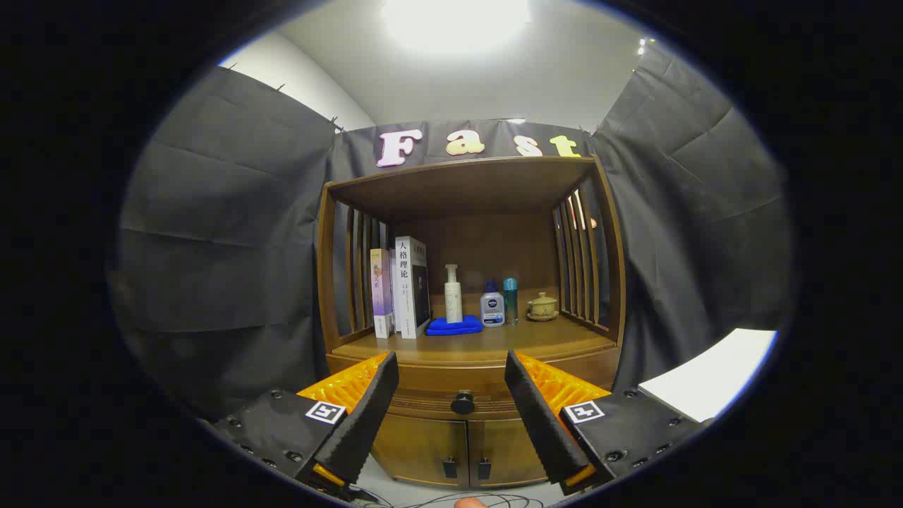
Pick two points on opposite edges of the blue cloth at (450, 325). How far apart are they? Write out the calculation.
Physical size ≈ 13.0 cm
Edge pixels: (428, 327), (481, 323)
Size in pixels = √((481 − 428)² + (327 − 323)²) = 53 px
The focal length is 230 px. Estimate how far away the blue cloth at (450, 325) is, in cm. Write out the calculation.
Distance = focal length × physical size ÷ size in pixels = 230 × 13.0 ÷ 53 = 56.4 cm
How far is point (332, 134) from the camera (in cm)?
123.5
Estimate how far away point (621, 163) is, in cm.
111.9
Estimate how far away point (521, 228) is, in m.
0.71
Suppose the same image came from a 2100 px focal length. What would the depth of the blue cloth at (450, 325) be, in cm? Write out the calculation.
Distance = focal length × physical size ÷ size in pixels = 2100 × 13.0 ÷ 53 = 515.1 cm
